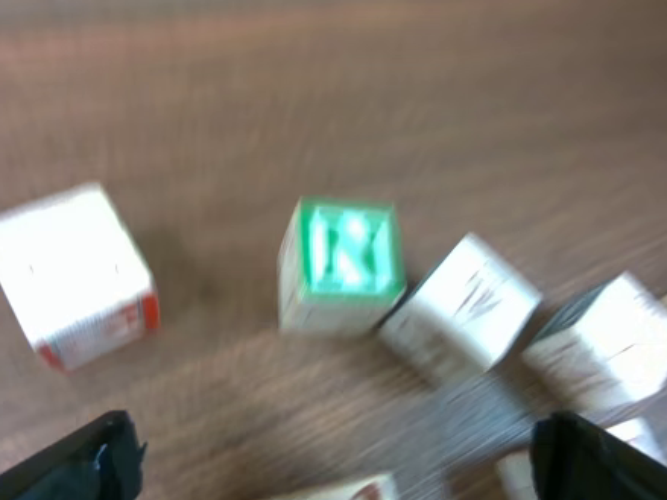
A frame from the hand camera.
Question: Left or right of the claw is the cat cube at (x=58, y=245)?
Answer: Left.

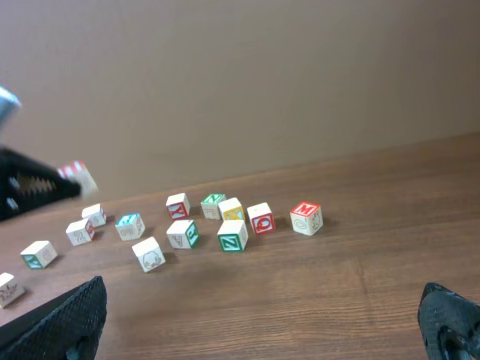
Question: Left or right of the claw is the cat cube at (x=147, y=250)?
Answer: Left.

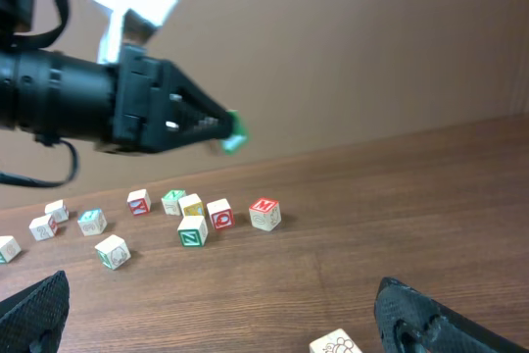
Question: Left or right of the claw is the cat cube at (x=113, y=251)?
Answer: Left.

